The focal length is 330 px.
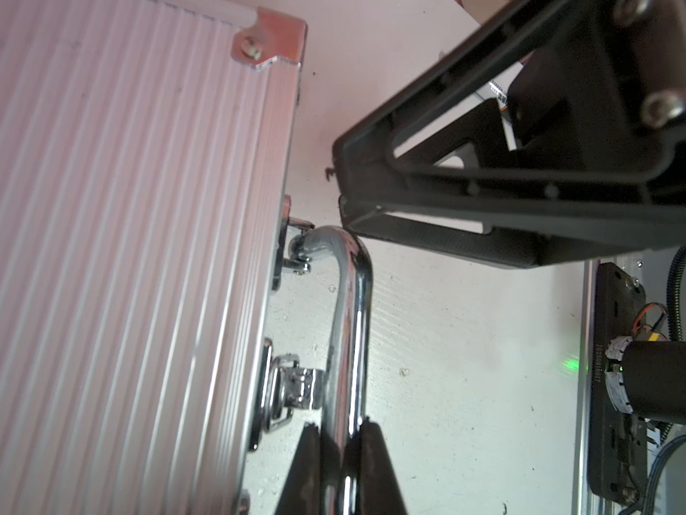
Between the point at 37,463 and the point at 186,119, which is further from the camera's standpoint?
the point at 186,119

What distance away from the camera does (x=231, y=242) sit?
0.287ft

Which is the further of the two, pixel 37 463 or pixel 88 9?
pixel 88 9

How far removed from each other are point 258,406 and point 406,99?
0.292 ft

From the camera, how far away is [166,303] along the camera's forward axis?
0.080 meters

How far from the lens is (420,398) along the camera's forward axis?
216 mm

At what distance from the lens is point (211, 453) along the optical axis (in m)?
0.077

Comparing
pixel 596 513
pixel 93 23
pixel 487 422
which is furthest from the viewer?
pixel 596 513

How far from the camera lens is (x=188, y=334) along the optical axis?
0.080m

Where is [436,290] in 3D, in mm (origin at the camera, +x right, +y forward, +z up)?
(66, 238, -22)

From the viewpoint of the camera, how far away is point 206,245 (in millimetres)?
85

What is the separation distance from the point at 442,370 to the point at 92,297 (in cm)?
20.9

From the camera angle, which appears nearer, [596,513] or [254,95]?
[254,95]

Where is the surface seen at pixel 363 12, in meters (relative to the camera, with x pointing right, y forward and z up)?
(0.015, 0.253, 0.174)

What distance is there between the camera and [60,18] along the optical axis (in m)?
0.089

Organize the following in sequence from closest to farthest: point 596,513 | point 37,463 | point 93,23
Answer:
point 37,463, point 93,23, point 596,513

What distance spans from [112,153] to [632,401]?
39.9 centimetres

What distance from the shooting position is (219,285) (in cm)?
8.4

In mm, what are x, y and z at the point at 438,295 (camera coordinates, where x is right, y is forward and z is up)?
(68, 238, -26)

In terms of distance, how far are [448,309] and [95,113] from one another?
0.729 feet

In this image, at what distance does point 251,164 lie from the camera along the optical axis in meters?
0.094

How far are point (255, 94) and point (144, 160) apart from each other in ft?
0.121

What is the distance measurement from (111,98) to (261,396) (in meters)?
0.087
